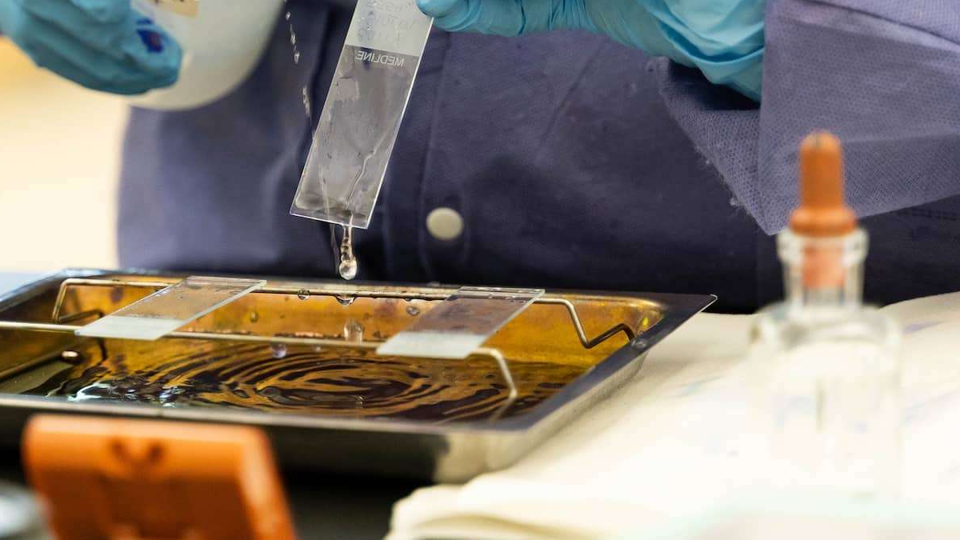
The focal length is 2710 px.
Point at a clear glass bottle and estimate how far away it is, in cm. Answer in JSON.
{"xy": [826, 351], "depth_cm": 68.6}
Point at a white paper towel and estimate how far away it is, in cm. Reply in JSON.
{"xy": [696, 423], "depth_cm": 77.7}
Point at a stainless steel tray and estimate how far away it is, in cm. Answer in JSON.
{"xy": [266, 372], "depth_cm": 85.1}
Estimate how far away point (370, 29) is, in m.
0.918
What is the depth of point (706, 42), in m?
0.824
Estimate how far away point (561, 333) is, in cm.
86.5
